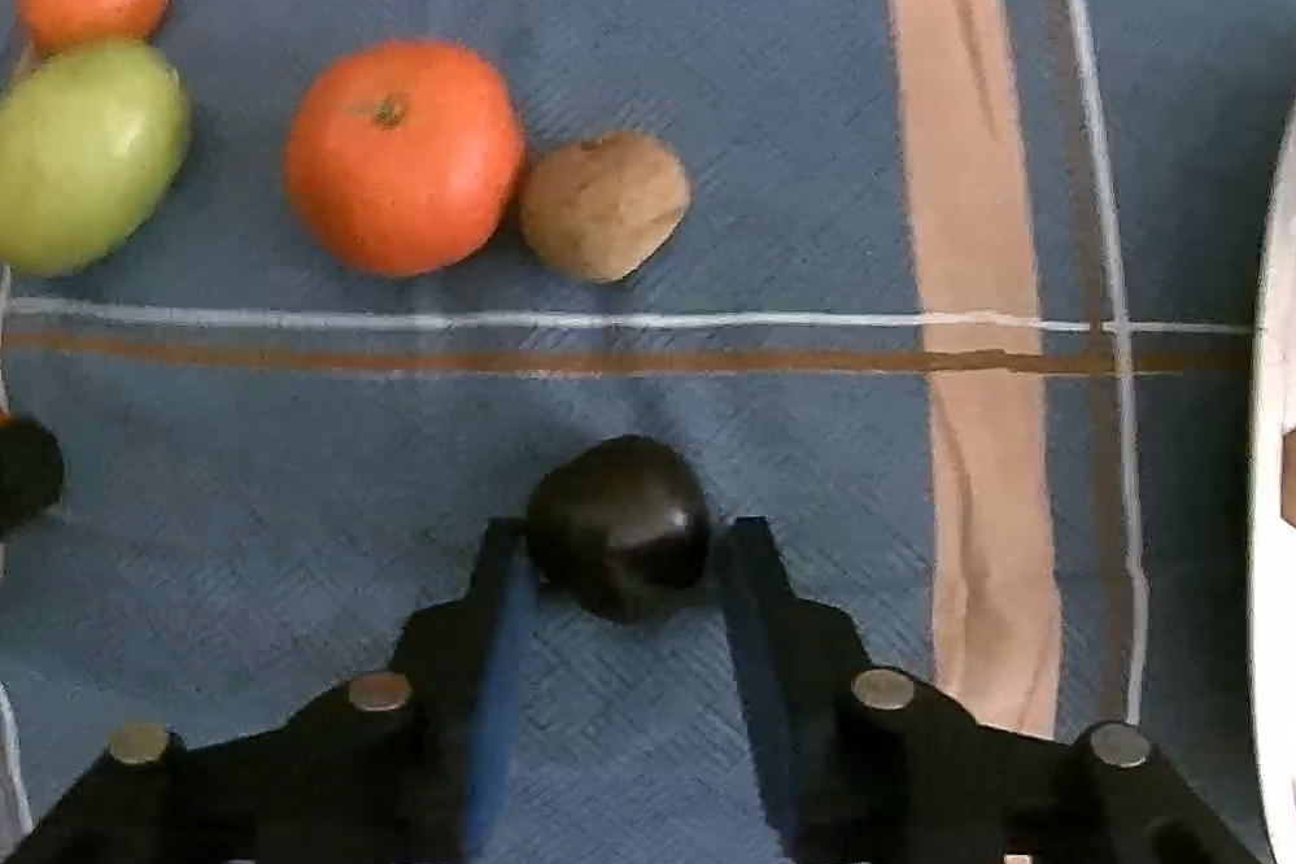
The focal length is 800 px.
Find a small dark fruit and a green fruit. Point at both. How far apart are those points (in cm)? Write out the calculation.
Small dark fruit: at (619, 526), depth: about 11.7 cm
Green fruit: at (72, 162), depth: about 11.4 cm
Offset across the image: about 11.3 cm
Depth offset = 11.7 - 11.4 = 0.3 cm
Distance = sqrt(offset across the image^2 + depth offset^2) = sqrt(11.3^2 + 0.3^2) = 11.3 cm
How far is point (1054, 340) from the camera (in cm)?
13.7
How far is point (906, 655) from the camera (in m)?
0.128
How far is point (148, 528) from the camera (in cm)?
13.2
